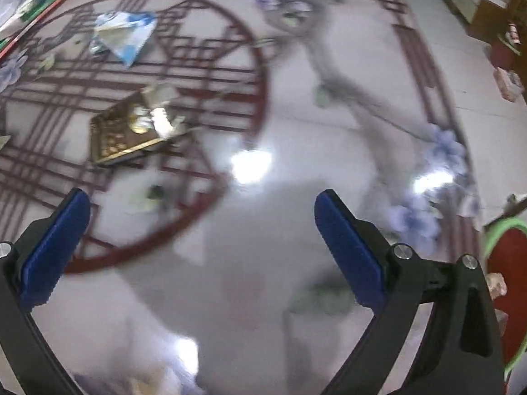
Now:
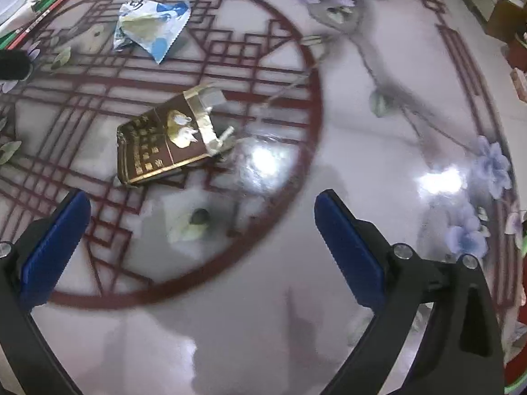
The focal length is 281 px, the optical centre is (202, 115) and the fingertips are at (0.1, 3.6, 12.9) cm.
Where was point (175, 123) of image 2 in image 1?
[135, 114]
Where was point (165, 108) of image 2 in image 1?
[127, 102]
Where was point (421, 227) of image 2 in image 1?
[363, 206]
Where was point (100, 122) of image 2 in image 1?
[78, 117]
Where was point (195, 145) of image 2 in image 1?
[151, 131]
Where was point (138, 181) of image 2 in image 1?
[105, 163]
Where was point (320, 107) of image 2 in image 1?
[265, 100]
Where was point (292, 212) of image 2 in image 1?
[235, 189]
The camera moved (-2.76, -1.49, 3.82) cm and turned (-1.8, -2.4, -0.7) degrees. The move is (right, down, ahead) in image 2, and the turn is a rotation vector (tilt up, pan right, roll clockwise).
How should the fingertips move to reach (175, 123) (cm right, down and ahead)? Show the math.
Same point in image 1: (135, 114)
Lens distortion: small
Corrected for the turn = (135, 114) rotated by (1.8, 2.4, 0.7) degrees = (147, 104)
Parallax in x = 147 - 175 = -28 px
Pixels from centre = 147 - 202 = -55 px
Depth = (focal length × move right - pixels from centre × move ahead) / parallax = (281 × (-2.76) - (-55) × 3.82) / (-28) = (-775.56 - (-210.1)) / (-28) = -565.46 / (-28) = 20.2 cm
Right of the camera = (x - centre x) × depth / focal length = (175 - 202) × 20.2 / 281 = -1.9 cm
Down from the camera = (y - centre y) × depth / focal length = (123 - 115) × 20.2 / 281 = 0.6 cm
Offset = (right, down, depth) - fingertips = (-1.9, 0.6, 20.2) - (0.1, 3.6, 12.9) = (-2.0, -3.0, 7.3) cm
Between the fingers? no
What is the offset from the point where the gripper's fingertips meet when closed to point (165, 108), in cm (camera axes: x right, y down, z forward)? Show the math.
Same point in image 1: (127, 102)
Lens distortion: too large to triangulate
Depth ≈ 20.8 cm
Right of the camera = (x - centre x) × depth / focal length = (165 - 202) × 20.8 / 281 = -2.7 cm
Down from the camera = (y - centre y) × depth / focal length = (108 - 115) × 20.8 / 281 = -0.5 cm
Offset = (right, down, depth) - fingertips = (-2.7, -0.5, 20.8) - (0.1, 3.6, 12.9) = (-2.8, -4.1, 7.9) cm
Between the fingers? no
